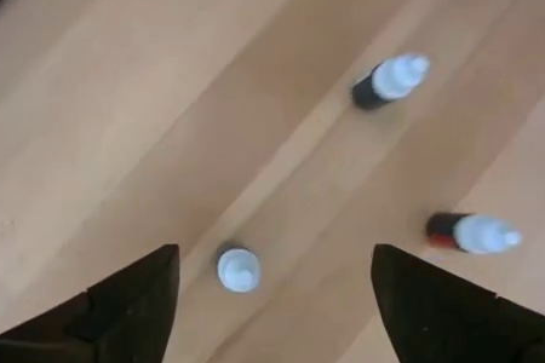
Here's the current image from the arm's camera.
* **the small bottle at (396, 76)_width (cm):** 1.9
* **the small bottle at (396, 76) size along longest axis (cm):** 4.0
